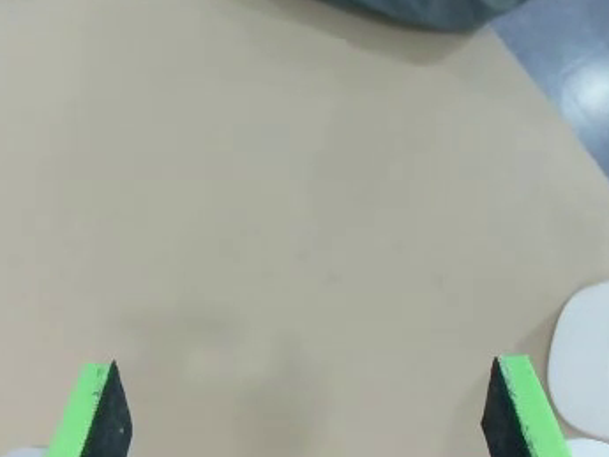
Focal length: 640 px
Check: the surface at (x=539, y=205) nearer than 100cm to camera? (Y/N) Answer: Y
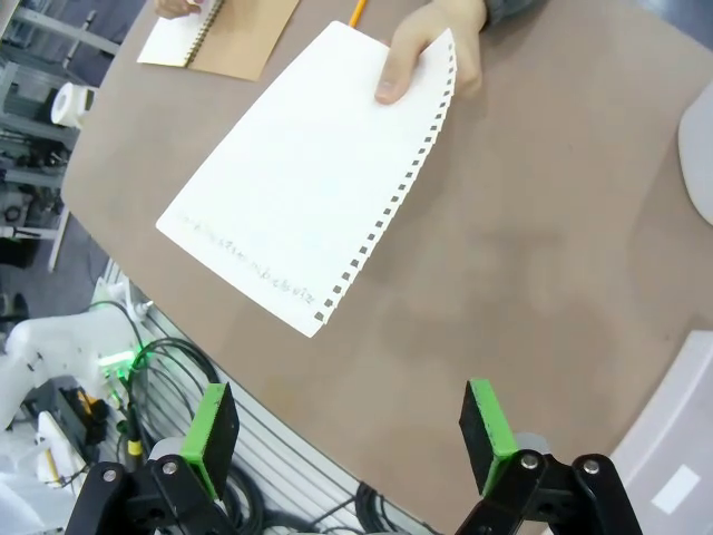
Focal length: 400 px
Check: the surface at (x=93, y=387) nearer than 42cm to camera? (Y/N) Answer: N
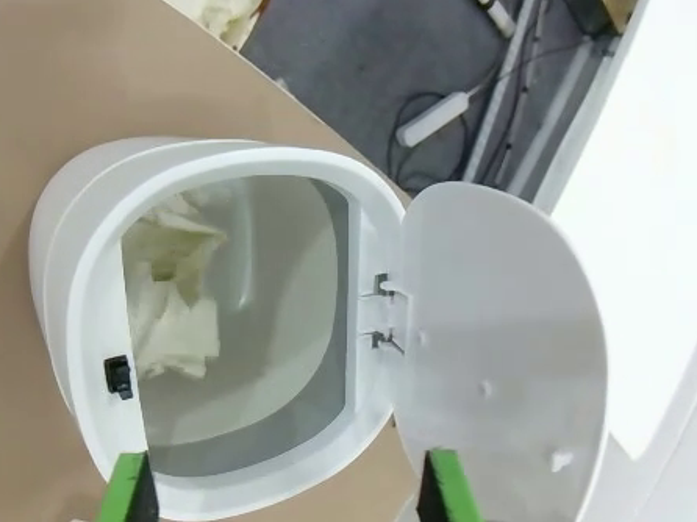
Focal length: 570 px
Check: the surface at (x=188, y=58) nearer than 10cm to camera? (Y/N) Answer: N
